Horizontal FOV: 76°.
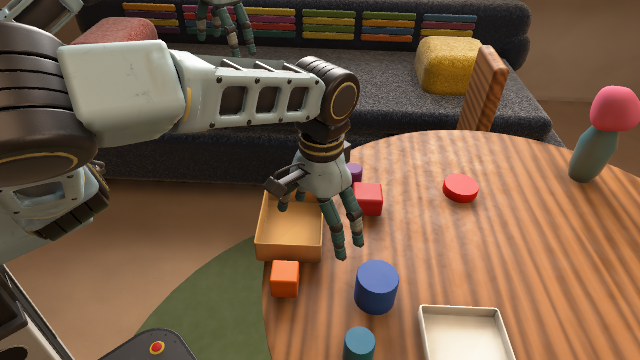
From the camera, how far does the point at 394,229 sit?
3.572 feet

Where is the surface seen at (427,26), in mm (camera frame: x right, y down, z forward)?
(658, -939, 2497)

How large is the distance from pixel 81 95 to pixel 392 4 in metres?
2.502

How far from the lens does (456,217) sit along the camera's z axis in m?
1.130

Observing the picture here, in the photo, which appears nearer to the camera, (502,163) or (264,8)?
(502,163)

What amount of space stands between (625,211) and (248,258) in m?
1.499

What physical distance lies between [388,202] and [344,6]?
1728mm

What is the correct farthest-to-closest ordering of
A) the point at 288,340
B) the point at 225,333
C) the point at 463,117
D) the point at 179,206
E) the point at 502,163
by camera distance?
the point at 179,206 > the point at 463,117 > the point at 225,333 > the point at 502,163 > the point at 288,340

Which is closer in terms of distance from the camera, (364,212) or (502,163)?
(364,212)

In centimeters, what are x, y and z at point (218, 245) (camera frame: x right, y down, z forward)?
(-51.3, 33.1, 206.4)

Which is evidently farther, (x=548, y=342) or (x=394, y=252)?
(x=394, y=252)

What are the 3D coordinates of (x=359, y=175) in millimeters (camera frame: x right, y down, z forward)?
(112, -13, 1157)

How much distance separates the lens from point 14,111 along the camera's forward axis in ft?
0.795

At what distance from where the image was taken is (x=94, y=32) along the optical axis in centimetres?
214.9

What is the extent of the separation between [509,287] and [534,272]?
8.9 centimetres

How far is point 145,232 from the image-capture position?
2119 mm

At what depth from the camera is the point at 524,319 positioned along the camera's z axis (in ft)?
2.923

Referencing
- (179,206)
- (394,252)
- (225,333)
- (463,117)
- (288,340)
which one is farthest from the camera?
(179,206)

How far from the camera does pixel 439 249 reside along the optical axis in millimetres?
1039

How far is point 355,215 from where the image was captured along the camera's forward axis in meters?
0.571

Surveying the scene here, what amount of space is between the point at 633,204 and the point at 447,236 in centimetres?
59.4

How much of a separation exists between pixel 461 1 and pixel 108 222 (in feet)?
7.917

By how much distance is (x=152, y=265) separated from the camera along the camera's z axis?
6.423 feet
